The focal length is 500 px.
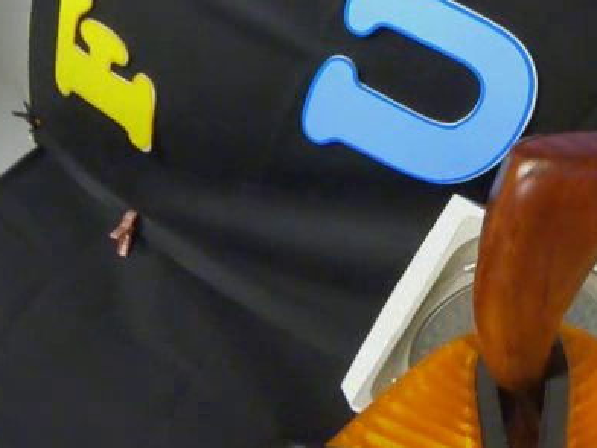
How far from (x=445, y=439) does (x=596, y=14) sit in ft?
1.75

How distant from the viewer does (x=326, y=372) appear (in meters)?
0.94

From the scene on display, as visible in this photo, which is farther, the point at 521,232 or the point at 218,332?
the point at 218,332

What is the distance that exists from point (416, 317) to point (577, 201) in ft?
0.95

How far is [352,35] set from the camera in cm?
58.2

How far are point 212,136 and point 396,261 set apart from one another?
0.37 m

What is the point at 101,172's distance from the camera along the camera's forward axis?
95.0 cm

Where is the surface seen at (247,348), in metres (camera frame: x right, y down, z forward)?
(-0.124, 0.284, 0.977)

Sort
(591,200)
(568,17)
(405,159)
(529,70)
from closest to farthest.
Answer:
(591,200)
(568,17)
(529,70)
(405,159)

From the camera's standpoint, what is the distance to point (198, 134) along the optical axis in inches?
31.78

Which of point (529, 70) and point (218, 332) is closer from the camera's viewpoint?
point (529, 70)

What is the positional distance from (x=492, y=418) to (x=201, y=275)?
0.87 m

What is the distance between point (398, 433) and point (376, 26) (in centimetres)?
56.6

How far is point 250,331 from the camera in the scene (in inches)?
37.46

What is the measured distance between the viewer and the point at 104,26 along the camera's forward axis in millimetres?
796

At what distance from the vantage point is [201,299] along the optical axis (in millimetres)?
962

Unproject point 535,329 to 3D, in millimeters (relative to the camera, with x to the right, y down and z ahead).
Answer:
(49, 29, 98)

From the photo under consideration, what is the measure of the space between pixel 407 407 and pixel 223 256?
2.634 feet

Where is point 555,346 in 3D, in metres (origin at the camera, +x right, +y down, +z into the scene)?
(0.062, 0.040, 0.113)

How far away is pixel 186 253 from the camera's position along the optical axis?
0.93 metres

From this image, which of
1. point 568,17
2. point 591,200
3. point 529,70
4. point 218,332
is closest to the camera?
point 591,200

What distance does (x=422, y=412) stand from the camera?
104 millimetres

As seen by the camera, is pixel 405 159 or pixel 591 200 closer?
pixel 591 200
